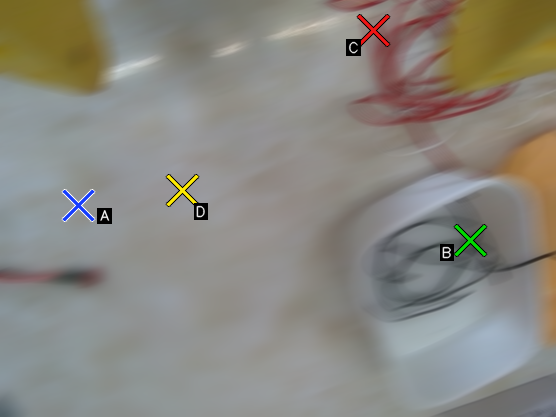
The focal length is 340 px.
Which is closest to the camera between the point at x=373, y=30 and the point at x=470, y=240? the point at x=373, y=30
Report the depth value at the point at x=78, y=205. about 10.8in
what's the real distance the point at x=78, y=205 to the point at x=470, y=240 about 14.9in
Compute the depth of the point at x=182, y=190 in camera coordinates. about 11.2in
